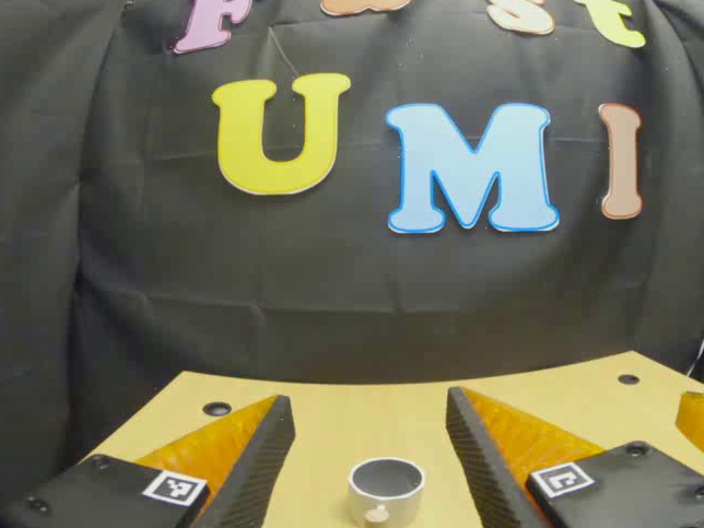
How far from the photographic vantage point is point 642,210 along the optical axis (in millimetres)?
645

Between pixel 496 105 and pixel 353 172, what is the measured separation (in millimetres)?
365

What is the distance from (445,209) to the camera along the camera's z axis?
68.1 cm

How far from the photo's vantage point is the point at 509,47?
0.63 metres

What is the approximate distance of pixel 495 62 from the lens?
24.94 inches

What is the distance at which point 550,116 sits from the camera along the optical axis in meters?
0.64

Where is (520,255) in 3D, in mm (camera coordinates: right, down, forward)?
(358, -15, 682)

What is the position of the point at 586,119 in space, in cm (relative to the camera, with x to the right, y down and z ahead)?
(56.7, -37.9, 63.4)

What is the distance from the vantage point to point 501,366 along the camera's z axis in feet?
2.32

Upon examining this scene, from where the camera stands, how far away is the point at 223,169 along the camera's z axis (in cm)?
68.8

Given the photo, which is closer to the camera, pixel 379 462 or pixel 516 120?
pixel 379 462

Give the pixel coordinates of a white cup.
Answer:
(386,490)

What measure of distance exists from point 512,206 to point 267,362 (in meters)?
0.65

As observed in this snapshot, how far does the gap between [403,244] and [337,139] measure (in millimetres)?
281

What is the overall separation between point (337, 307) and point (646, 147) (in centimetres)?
89.7

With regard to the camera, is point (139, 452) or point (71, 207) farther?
point (71, 207)

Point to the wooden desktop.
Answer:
(354, 417)

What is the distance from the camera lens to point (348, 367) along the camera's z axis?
72.0 cm
